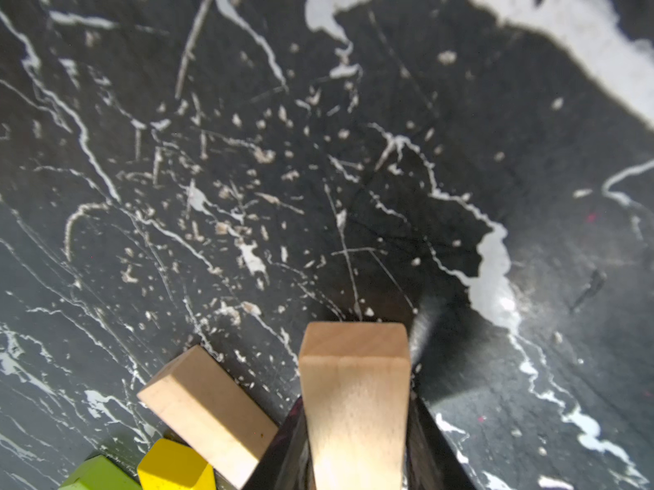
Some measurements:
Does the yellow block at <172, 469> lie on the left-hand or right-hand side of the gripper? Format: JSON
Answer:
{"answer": "left"}
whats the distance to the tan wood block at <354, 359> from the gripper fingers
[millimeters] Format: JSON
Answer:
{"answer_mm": 39}
